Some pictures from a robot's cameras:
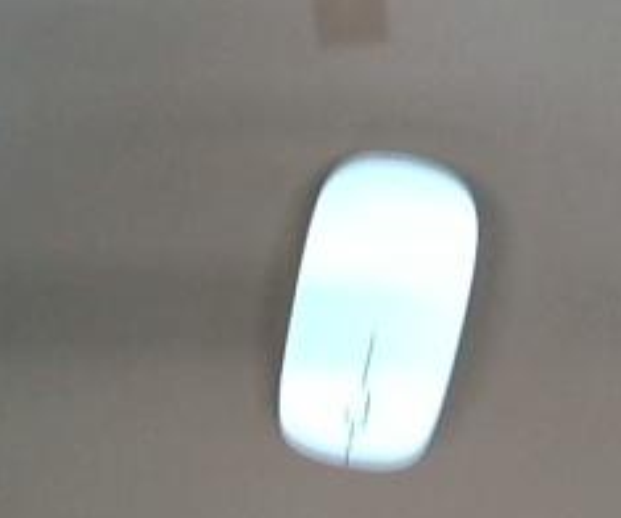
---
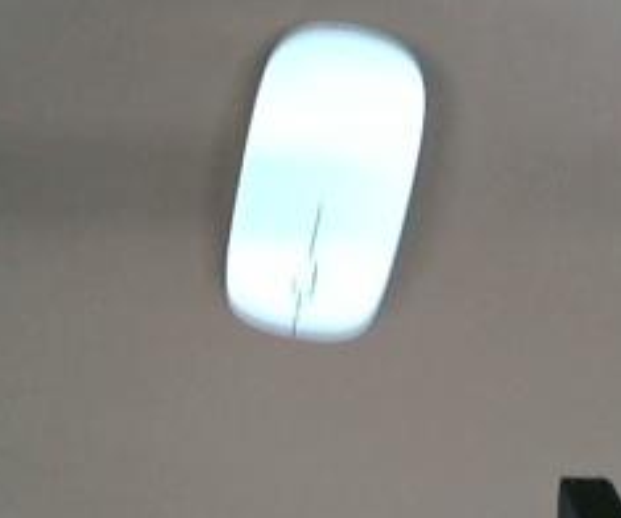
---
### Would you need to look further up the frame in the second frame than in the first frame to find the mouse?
yes

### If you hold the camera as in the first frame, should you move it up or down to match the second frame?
down

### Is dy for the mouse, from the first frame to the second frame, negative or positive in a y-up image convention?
positive

